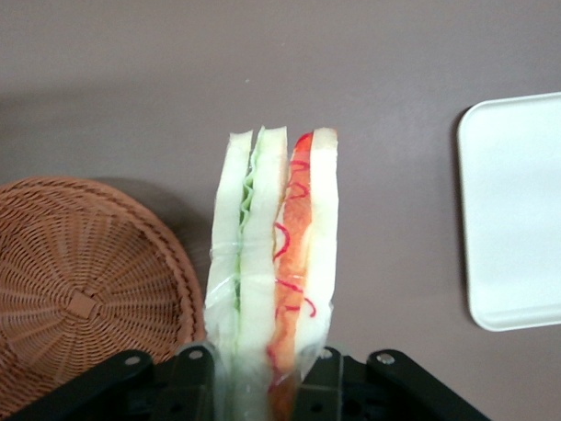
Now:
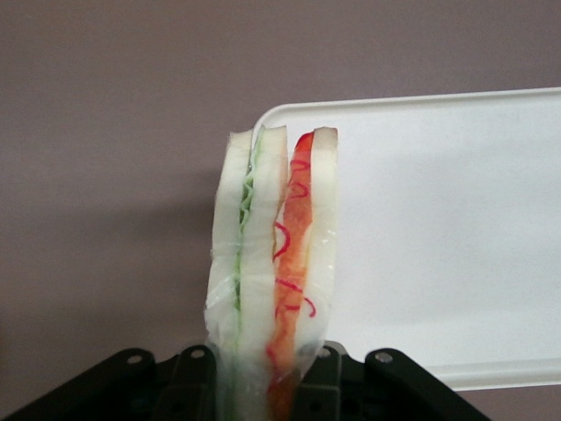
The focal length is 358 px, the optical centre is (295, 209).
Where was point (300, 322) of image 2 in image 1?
moved
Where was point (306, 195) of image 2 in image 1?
moved
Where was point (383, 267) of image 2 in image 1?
[554, 222]
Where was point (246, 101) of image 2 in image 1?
[449, 98]
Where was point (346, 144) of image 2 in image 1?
[526, 128]
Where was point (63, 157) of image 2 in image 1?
hidden
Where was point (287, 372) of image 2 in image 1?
moved
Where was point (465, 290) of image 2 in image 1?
out of view
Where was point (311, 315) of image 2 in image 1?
moved
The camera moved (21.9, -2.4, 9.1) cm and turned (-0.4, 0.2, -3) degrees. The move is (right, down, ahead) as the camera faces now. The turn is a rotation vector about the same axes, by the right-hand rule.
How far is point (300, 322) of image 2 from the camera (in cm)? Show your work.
Match in image 1: it moved, so can't triangulate
Estimated depth ≈ 12.0 cm
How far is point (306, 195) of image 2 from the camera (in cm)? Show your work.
Match in image 1: it moved, so can't triangulate
Estimated depth ≈ 14.6 cm
